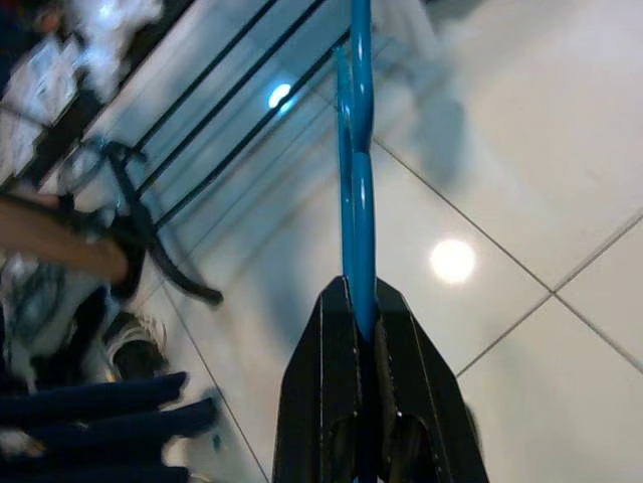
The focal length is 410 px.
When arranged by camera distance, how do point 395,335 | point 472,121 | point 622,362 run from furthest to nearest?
point 472,121, point 622,362, point 395,335

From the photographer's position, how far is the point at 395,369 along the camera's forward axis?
0.071m

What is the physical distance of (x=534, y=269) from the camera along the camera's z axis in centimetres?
62.3

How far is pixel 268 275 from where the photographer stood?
0.845 meters

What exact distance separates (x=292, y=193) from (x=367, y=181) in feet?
2.623

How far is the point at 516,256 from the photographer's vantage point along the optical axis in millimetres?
640

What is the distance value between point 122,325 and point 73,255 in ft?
0.654

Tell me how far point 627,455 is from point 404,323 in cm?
63.4

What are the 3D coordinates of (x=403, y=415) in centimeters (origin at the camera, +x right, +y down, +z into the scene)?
(1.3, 2.9, 6.4)

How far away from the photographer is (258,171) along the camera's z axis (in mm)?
947

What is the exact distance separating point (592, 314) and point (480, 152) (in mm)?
318

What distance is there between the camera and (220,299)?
0.861m

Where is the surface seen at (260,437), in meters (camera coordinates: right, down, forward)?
(-0.114, 0.374, 0.746)

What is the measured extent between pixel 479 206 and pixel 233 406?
0.594m

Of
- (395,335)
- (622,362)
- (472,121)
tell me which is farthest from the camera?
(472,121)

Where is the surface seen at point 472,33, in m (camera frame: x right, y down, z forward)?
(0.307, -0.410, 0.824)

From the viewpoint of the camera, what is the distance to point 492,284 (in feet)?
2.108

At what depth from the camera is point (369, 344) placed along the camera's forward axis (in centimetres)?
8.0

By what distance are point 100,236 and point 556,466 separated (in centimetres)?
95.8

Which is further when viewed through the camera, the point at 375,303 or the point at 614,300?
the point at 614,300

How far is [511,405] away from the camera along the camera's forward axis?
0.583 meters

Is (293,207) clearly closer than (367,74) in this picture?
No

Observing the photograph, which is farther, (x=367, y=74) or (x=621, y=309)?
(x=621, y=309)
